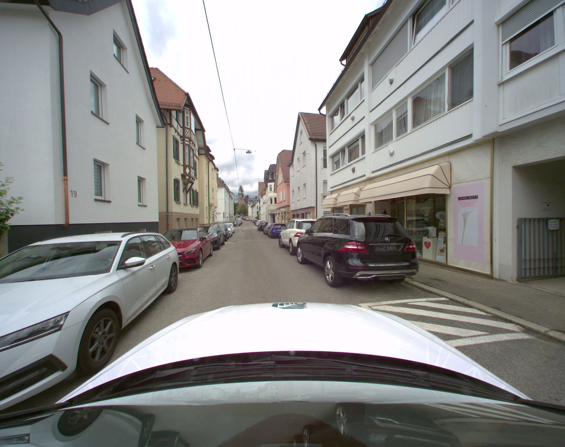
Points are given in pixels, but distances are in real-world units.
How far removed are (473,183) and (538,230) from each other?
1.71 m

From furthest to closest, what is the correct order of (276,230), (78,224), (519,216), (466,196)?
(276,230), (78,224), (466,196), (519,216)

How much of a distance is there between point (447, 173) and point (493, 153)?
1.11 metres

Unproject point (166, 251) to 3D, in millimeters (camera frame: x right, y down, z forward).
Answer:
(-2745, 665, 4826)

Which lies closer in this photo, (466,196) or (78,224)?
(466,196)

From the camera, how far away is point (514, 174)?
4868 millimetres

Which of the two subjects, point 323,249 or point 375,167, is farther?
point 375,167

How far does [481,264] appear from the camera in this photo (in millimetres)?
5374

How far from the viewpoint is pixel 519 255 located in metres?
4.83

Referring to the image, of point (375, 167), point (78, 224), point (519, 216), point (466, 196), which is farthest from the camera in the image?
point (375, 167)

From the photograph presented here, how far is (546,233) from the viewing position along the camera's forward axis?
5108 millimetres

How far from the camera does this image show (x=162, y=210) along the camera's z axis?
15.7 metres

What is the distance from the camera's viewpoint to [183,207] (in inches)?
732

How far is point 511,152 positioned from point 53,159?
38.3 feet

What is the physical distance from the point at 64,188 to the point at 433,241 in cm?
1172

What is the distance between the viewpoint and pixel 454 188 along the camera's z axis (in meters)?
6.06

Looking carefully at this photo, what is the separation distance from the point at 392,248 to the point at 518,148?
12.2 ft

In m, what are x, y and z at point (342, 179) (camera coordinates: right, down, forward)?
(3.39, -2.51, 12.74)

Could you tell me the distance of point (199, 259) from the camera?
7.54 meters

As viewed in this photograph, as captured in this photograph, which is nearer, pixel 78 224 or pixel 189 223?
pixel 78 224

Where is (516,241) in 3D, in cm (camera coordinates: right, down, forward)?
(528, 44, 486)

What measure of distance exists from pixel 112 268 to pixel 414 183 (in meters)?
7.47

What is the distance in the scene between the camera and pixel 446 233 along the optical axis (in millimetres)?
6252
